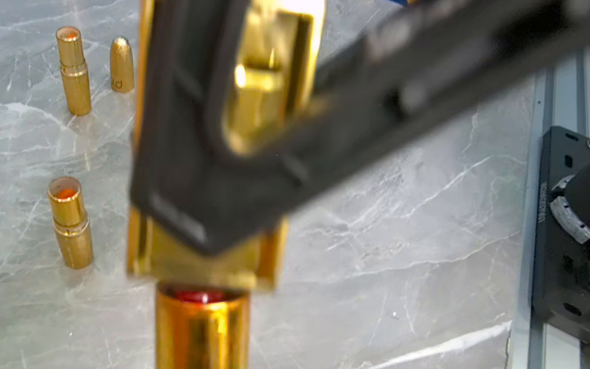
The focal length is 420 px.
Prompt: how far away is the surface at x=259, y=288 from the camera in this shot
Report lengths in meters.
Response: 0.067 m.

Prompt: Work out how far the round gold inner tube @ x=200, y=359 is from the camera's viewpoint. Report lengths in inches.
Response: 2.5 in.

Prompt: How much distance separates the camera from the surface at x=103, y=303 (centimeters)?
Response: 21.7 cm.

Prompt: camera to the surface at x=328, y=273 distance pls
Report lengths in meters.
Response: 0.278 m.

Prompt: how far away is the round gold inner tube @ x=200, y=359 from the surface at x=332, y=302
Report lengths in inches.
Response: 8.2 in.

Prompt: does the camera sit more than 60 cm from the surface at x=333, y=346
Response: Nope.

